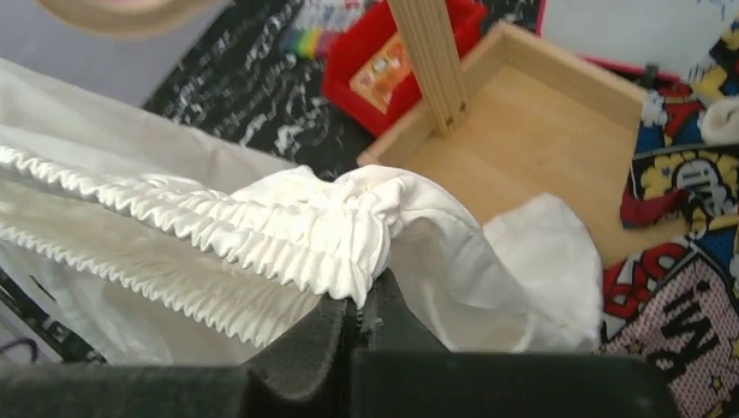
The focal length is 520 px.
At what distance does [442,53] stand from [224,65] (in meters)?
0.39

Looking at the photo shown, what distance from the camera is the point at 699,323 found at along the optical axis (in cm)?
35.9

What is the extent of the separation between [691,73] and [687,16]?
5.6 cm

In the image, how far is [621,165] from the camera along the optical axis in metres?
0.52

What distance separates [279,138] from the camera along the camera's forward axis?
673 mm

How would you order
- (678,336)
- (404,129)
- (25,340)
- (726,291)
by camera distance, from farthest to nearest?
1. (25,340)
2. (404,129)
3. (678,336)
4. (726,291)

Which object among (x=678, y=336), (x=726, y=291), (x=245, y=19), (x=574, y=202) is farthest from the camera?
(x=245, y=19)

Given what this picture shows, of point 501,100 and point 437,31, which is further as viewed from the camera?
point 501,100

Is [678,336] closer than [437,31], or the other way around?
[678,336]

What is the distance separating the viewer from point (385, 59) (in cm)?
63.4

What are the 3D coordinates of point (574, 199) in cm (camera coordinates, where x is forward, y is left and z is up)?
(51.5, -20.7, 0.9)

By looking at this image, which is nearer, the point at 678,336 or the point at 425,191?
the point at 425,191

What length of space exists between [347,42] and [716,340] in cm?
47.6

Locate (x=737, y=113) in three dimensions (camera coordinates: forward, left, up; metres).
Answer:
(0.238, -0.175, 0.045)

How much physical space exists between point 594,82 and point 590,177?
0.322 ft

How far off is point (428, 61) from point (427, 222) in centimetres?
37.0

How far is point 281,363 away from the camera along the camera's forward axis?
7.9cm

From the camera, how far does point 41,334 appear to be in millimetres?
648

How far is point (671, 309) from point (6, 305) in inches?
30.06

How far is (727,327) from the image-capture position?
0.34m

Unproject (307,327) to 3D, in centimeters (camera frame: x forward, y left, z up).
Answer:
(9.6, 1.1, -2.2)

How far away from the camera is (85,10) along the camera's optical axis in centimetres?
21.5

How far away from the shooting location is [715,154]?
457mm
